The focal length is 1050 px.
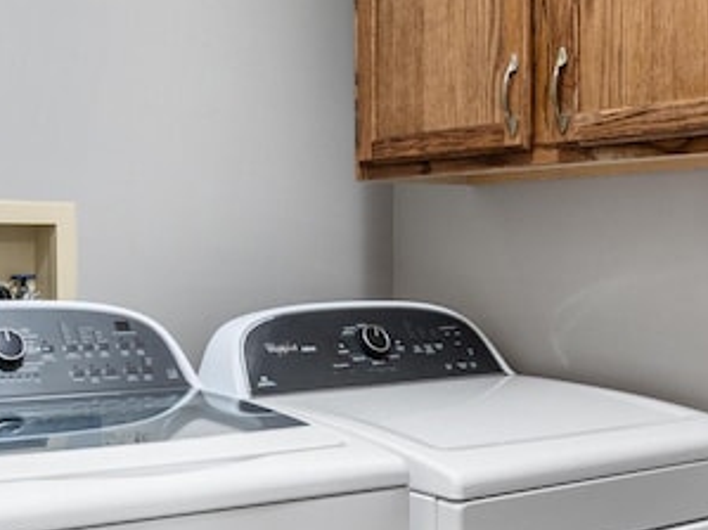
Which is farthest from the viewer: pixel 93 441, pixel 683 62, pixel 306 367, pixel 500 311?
pixel 500 311

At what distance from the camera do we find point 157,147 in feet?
6.56

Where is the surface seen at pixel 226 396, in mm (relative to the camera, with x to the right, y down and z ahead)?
(-208, 213, 1695)

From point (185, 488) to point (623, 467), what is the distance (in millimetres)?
681

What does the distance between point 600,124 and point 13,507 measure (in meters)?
1.03

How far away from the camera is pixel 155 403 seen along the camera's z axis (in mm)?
1541

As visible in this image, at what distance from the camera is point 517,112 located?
5.61 ft

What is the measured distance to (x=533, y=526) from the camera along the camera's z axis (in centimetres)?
140

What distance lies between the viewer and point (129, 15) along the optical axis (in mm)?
1958

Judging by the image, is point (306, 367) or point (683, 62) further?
point (306, 367)

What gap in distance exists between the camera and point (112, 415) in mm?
1413

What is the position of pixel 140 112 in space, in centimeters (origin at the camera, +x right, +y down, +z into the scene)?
(-41, -29, 197)

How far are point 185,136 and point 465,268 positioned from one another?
646mm

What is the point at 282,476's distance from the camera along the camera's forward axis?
117 cm

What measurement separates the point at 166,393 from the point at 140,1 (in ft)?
2.61

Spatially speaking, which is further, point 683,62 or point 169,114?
point 169,114

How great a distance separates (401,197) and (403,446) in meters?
1.05

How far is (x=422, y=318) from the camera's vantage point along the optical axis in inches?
81.3

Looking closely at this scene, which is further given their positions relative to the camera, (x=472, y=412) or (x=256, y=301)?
(x=256, y=301)

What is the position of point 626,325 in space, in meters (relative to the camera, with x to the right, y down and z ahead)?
(0.48, 0.11, 1.96)

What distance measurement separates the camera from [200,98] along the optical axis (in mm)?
2065

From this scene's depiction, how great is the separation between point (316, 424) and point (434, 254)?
93 centimetres

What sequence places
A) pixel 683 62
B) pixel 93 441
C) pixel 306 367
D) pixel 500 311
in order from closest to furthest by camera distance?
pixel 93 441 < pixel 683 62 < pixel 306 367 < pixel 500 311
